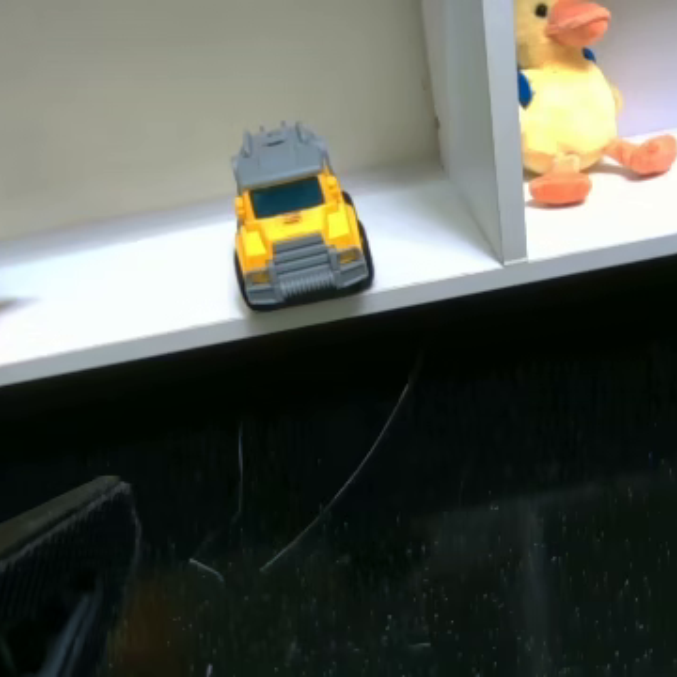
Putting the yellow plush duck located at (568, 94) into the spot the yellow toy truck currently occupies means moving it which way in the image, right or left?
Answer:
left
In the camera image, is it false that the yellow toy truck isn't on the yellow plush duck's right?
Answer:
no
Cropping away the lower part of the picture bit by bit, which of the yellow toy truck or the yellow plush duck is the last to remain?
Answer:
the yellow plush duck
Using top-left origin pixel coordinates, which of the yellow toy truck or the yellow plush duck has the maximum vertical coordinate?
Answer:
the yellow toy truck
